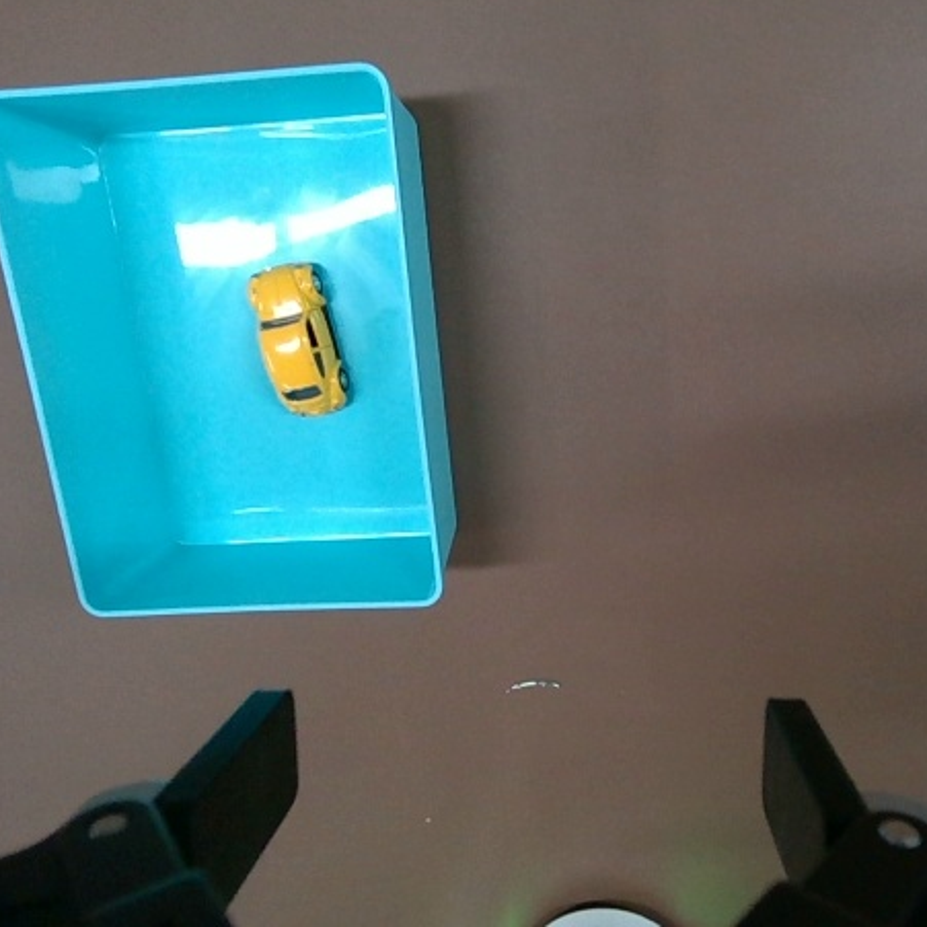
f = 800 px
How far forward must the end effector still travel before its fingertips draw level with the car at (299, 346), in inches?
14.7 in more.
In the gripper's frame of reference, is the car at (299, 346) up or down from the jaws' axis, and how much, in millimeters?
It's 94 mm up in the gripper's frame.
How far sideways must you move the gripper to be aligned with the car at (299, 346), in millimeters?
178 mm left, more or less.
